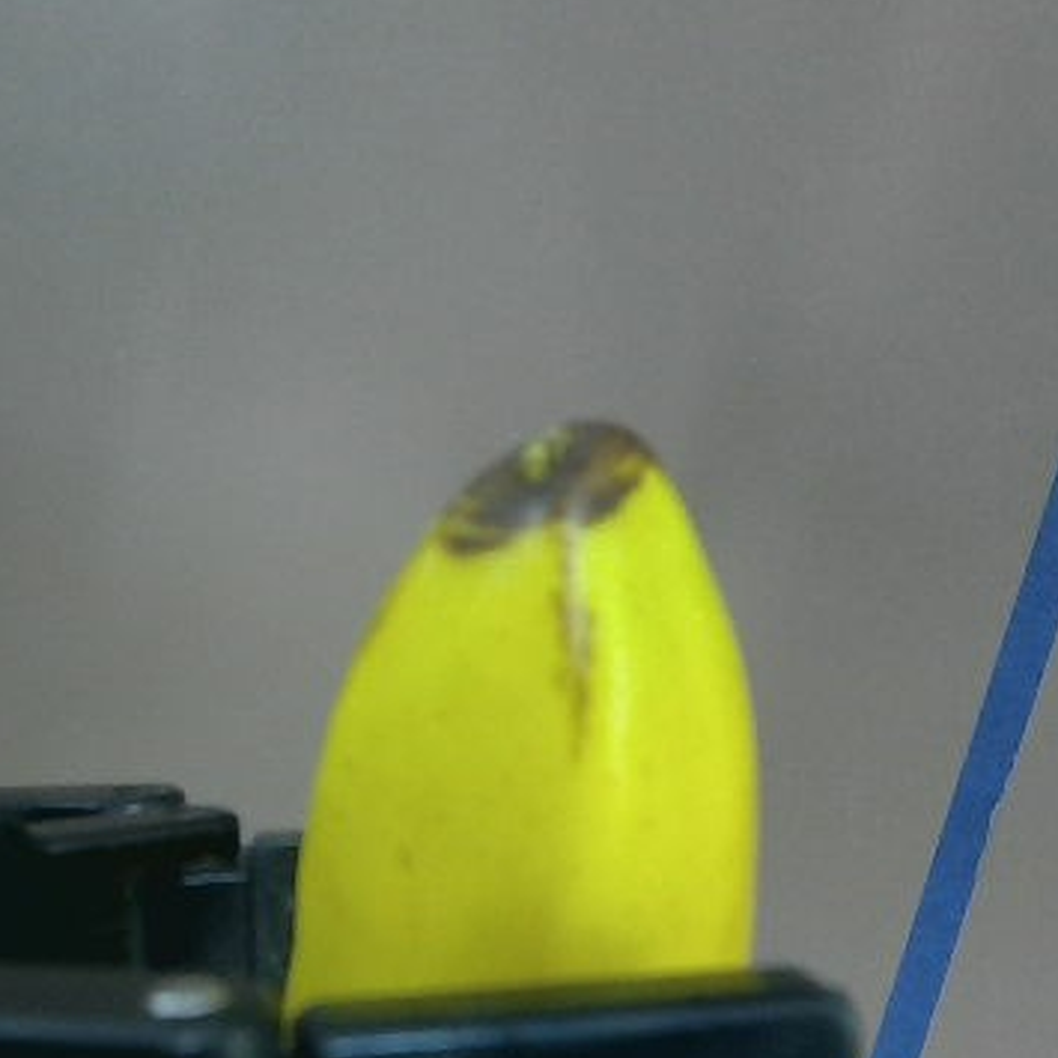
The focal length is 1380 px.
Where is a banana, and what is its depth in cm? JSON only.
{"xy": [534, 785], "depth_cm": 10.7}
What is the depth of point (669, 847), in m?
0.107
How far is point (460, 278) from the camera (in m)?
0.359
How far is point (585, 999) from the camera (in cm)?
8.7
